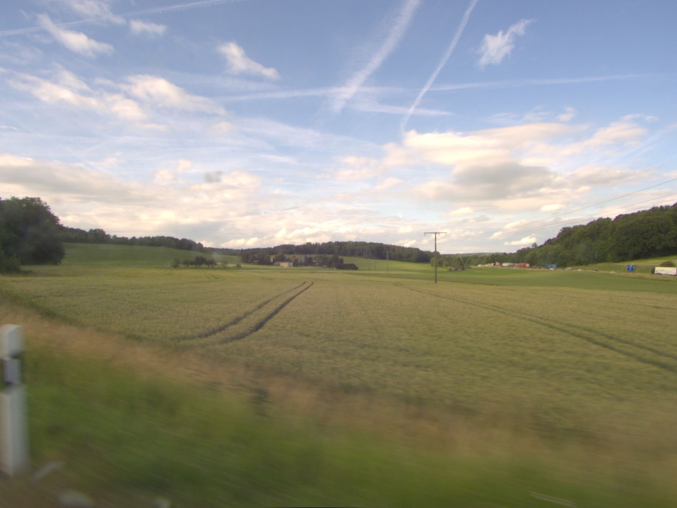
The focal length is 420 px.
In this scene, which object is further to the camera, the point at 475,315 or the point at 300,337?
the point at 475,315

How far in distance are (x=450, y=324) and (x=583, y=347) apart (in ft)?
25.5

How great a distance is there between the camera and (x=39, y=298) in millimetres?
32982

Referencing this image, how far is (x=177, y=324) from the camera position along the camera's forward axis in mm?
24247

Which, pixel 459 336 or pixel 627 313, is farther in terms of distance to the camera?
pixel 627 313

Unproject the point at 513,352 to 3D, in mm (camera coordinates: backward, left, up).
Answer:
(-20648, -8466, -4593)

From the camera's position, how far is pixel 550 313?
3773 cm

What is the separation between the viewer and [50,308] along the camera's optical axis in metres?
28.4

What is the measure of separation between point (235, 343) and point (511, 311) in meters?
27.4

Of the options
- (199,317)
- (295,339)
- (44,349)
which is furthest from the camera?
(199,317)

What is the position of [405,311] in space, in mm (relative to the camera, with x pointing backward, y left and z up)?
(-34938, -5558, -4624)

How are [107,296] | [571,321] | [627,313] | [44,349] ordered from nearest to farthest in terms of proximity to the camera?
[44,349]
[571,321]
[107,296]
[627,313]

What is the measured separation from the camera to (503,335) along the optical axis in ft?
81.4

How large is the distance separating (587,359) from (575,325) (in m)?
11.1

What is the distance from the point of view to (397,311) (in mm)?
34794

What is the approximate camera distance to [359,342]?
2122 centimetres

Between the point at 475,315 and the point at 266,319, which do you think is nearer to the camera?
the point at 266,319

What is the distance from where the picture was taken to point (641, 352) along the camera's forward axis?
22.1m

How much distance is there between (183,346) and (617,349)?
886 inches

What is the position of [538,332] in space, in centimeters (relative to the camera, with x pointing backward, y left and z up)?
(-2601, -1210, -464)

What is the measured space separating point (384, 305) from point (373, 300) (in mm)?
4165

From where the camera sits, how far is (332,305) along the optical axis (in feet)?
122

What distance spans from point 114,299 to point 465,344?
28.8 metres
